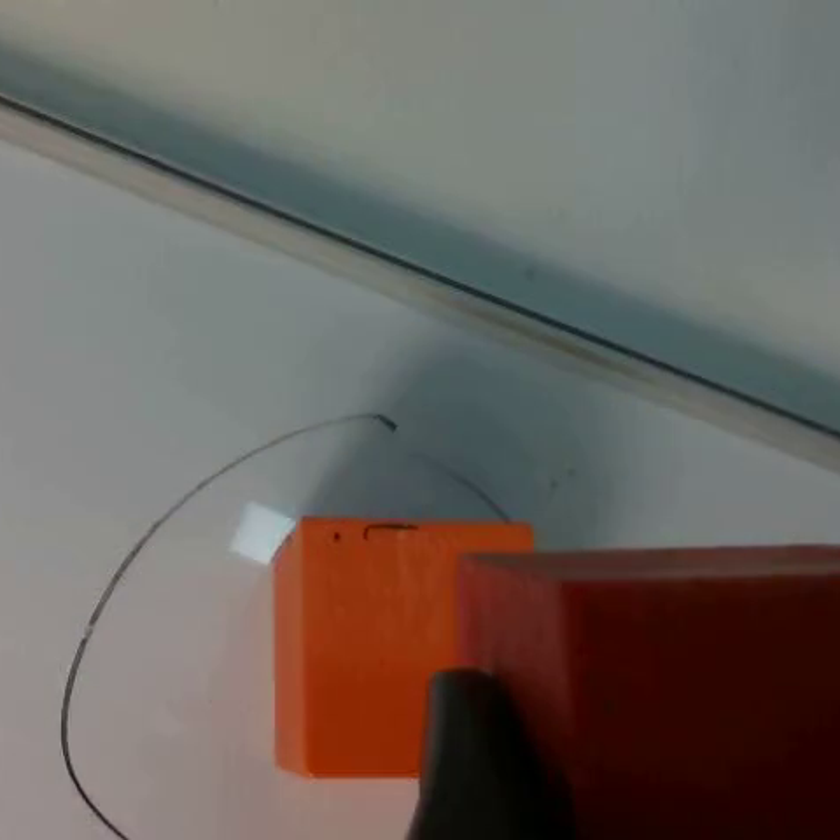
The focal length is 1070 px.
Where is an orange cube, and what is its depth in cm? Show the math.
Position in the image: (359, 650)
Edge pixels: (403, 522), (403, 777)
Apparent span = 777 - 522 = 255 px
True span ≈ 4.7 cm
Distance from the camera = focal length × true span / apparent span = 1070 × 4.7 / 255 = 19.7 cm
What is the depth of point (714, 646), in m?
0.104
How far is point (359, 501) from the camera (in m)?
0.273
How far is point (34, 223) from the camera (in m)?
0.280
